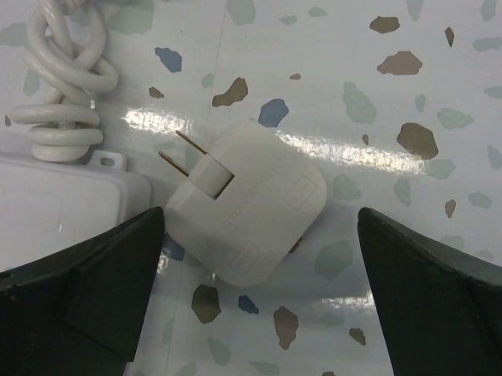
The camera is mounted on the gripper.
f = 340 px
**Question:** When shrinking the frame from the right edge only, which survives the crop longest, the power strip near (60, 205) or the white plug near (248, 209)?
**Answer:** the power strip

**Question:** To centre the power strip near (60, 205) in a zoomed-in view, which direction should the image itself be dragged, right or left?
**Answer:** right

